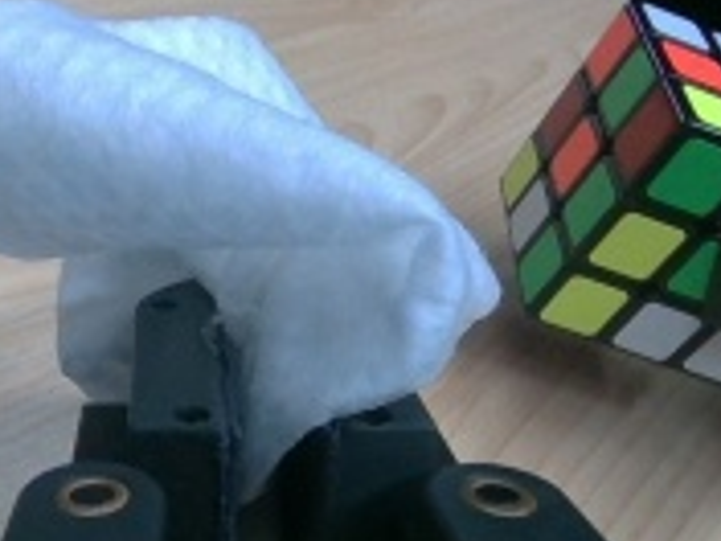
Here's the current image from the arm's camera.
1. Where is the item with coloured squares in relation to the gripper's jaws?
It is resting on the table, to the right of the jaws.
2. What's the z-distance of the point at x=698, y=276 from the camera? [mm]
208
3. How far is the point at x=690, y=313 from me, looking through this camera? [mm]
214
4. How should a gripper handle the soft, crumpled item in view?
Pinch a fold of it gently and lift slowly so that it doesn't tear or snag.
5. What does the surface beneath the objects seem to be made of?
Light wood or wood-look material
